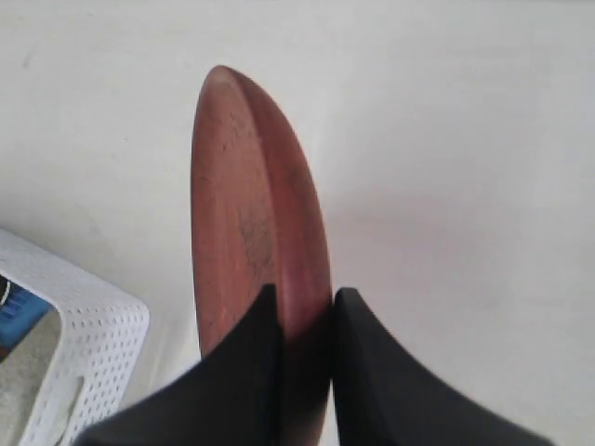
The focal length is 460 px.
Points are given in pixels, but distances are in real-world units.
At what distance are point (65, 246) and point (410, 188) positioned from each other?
267 millimetres

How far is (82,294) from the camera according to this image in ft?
0.957

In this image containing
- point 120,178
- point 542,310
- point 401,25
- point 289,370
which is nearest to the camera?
point 289,370

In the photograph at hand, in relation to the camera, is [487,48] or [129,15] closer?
[487,48]

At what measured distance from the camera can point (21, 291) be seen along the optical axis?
1.073 feet

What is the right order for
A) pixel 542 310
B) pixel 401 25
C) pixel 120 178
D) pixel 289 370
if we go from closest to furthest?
pixel 289 370
pixel 542 310
pixel 401 25
pixel 120 178

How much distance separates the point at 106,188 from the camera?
0.358 metres

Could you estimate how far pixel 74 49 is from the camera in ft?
1.283

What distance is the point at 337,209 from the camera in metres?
0.298

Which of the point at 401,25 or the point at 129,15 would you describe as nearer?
the point at 401,25

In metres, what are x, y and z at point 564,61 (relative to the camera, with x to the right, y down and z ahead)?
(0.157, -0.084, 0.271)

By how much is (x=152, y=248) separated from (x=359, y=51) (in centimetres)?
20.3

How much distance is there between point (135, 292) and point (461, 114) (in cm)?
25.5

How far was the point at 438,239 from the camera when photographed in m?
0.275

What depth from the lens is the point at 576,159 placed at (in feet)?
0.852

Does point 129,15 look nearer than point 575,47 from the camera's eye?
No

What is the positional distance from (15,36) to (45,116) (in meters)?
0.092

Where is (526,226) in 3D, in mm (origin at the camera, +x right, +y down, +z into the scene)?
(130, 12, 262)

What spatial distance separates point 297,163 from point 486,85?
21.4 centimetres

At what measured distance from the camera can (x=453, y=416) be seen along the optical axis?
0.063m

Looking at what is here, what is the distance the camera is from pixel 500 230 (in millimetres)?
266

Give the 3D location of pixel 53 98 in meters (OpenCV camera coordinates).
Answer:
(-0.205, -0.090, 0.390)

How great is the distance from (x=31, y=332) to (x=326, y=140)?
0.785ft
